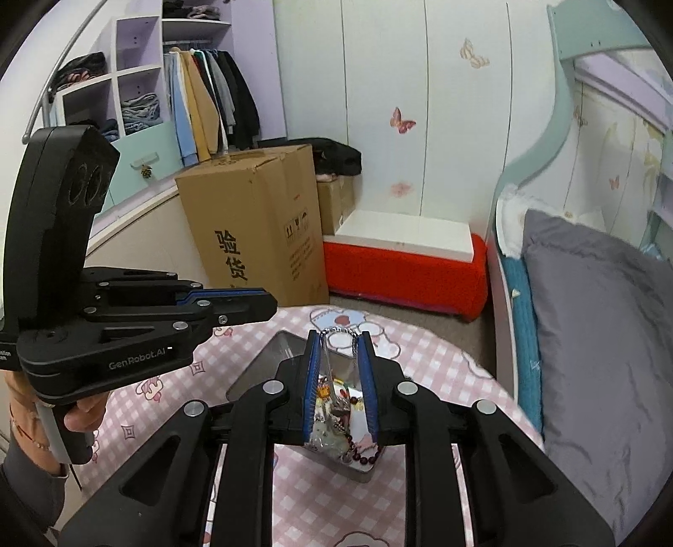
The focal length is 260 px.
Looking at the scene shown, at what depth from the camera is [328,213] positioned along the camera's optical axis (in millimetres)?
1109

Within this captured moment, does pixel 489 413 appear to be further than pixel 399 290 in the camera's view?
No

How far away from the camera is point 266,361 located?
0.24m

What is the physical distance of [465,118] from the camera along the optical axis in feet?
2.97

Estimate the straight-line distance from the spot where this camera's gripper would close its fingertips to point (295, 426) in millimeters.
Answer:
65

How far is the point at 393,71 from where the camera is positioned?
89.0cm

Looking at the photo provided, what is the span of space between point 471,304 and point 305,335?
98.9 cm

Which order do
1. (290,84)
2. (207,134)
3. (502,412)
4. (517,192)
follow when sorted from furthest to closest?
(290,84) > (517,192) > (207,134) > (502,412)

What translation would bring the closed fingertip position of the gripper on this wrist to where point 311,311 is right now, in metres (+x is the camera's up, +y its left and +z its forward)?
(-0.015, 0.035, 0.236)

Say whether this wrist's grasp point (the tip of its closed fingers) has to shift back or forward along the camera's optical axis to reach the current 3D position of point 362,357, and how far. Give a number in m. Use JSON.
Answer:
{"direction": "back", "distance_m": 0.026}

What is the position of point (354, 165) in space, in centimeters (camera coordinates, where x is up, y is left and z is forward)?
(49.1, -8.4, 110.7)

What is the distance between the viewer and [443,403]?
0.07 m

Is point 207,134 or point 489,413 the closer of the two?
point 489,413

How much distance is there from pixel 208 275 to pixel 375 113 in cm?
107.6

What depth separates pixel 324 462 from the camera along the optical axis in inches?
7.10

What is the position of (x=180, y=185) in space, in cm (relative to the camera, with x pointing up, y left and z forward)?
(33.0, 57.4, 79.9)

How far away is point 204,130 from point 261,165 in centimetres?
50.5

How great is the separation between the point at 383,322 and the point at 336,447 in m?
0.17

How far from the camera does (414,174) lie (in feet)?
3.85

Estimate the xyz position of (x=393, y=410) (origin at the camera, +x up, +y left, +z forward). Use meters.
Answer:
(-0.043, -0.018, 0.073)

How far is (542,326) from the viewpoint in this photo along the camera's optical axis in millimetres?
555

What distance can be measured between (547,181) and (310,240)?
3.815ft

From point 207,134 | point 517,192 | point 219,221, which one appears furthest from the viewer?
point 517,192

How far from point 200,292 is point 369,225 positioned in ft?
3.77

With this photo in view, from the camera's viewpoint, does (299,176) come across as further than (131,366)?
Yes

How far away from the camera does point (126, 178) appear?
2.264 feet

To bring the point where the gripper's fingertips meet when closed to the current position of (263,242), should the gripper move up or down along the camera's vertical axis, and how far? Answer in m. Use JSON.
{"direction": "up", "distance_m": 0.138}
